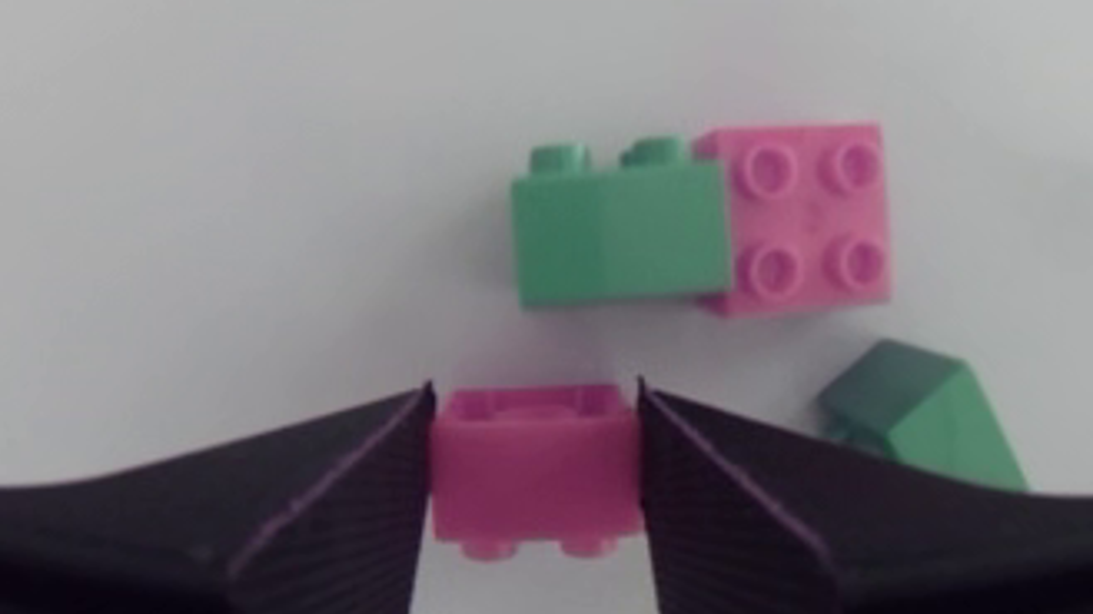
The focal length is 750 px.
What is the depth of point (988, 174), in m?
0.14
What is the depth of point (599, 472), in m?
0.10
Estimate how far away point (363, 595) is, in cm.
7.1
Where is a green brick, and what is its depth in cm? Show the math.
Location: (619, 230)
Endpoints: (513, 229), (724, 212)
Apparent size = √((724 − 513)² + (229 − 212)²) = 212 px
Physical size ≈ 3.1 cm
Distance = focal length × physical size / apparent size = 750 × 3.1 / 212 = 11.0 cm
